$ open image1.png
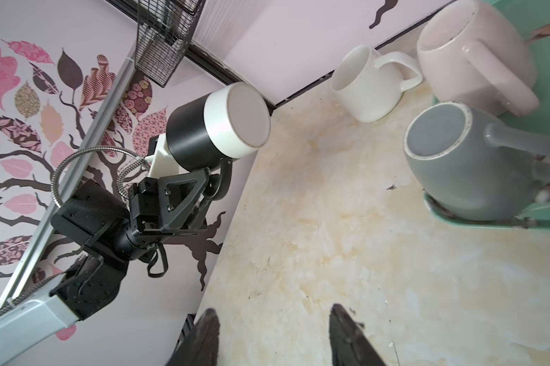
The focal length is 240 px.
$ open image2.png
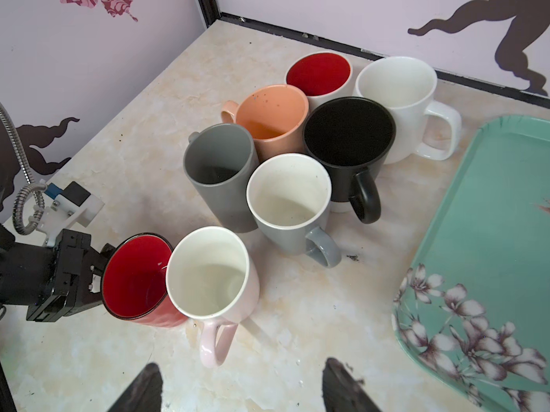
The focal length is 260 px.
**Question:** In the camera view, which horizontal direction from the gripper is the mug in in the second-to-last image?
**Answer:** right

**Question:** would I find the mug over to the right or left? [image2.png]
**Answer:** right

